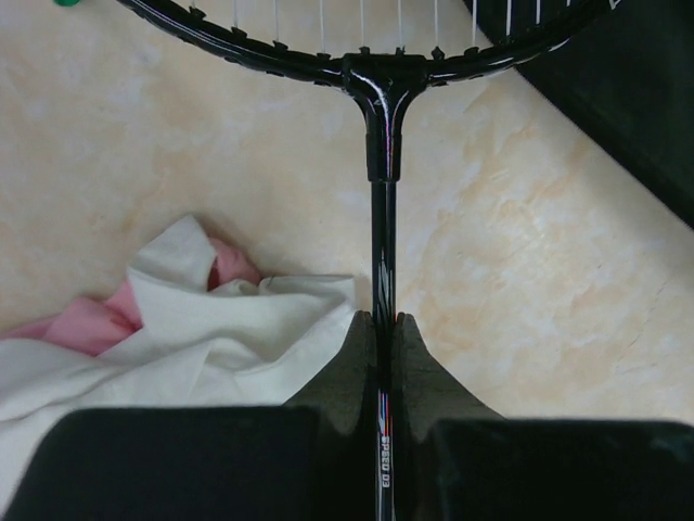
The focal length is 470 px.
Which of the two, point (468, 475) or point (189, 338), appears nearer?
point (468, 475)

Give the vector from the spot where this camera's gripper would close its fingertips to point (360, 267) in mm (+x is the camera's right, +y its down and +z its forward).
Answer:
(-4, -15, 136)

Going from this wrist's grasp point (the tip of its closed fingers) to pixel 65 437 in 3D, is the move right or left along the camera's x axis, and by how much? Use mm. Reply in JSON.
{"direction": "left", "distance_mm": 33}

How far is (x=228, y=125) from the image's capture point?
10.84 inches

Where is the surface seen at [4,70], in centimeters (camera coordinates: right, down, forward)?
(-20.3, -11.4, 29.6)

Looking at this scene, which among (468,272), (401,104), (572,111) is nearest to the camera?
(401,104)

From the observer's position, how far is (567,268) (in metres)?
0.256

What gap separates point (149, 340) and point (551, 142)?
25.9cm

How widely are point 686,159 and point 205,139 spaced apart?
10.38 inches

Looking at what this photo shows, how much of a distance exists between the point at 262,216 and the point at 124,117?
100 mm

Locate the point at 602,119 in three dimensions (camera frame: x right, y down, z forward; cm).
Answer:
(13.1, -7.2, 22.9)

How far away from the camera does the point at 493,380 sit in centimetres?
28.9

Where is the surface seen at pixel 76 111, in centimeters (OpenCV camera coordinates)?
(-16.2, -9.0, 29.4)

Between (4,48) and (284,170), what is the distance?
0.181 metres

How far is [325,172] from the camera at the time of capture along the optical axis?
0.271 m

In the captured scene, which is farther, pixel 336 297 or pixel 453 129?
pixel 336 297

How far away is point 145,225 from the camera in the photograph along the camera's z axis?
1.010ft

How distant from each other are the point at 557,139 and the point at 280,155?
0.153 metres

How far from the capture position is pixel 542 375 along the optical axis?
28.0cm

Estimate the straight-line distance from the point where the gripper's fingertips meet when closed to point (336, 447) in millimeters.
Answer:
109

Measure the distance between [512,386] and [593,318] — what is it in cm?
6.6

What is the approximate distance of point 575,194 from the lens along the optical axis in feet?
0.798

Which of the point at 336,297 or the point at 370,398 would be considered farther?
the point at 336,297

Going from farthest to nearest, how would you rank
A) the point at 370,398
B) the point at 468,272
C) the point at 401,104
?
the point at 468,272 > the point at 401,104 > the point at 370,398

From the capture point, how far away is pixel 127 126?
290 millimetres

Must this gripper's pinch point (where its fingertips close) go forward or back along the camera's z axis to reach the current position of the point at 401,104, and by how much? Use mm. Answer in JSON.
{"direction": "back", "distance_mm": 37}

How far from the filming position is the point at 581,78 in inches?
8.86
